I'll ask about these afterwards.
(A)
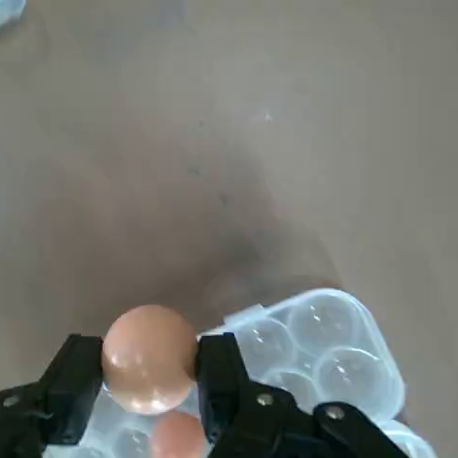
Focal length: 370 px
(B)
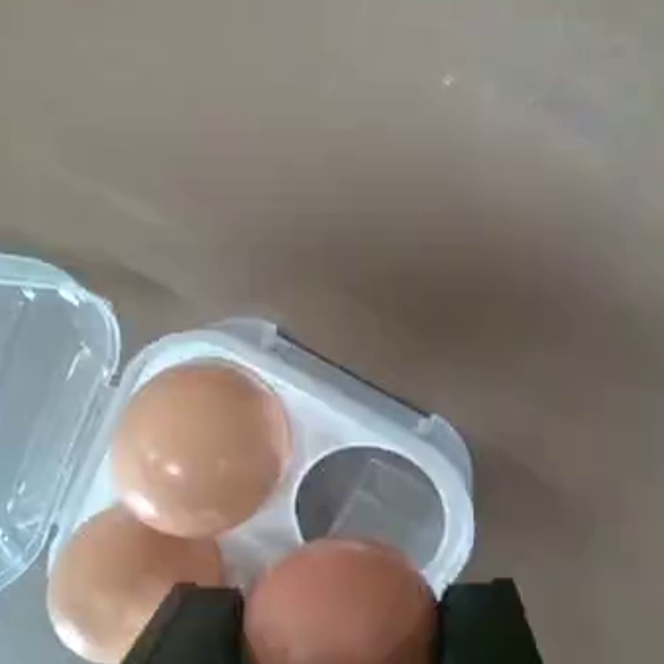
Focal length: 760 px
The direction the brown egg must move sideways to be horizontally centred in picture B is right.
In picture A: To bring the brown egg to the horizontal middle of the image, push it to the right.
